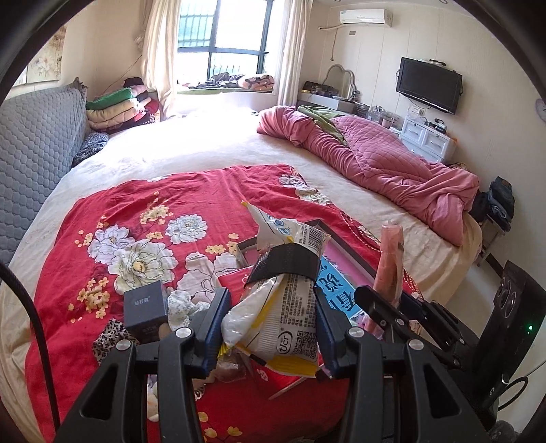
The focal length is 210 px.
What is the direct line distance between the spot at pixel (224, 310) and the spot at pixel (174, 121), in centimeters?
Approximately 174 centimeters

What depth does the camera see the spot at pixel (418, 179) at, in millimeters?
Approximately 732 millimeters

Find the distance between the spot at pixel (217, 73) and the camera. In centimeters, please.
Approximately 260 centimeters

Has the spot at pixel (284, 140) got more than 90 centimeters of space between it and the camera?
Yes

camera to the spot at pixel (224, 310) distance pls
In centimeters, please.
Approximately 10 centimeters

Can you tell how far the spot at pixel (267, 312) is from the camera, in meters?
Approximately 0.10 meters

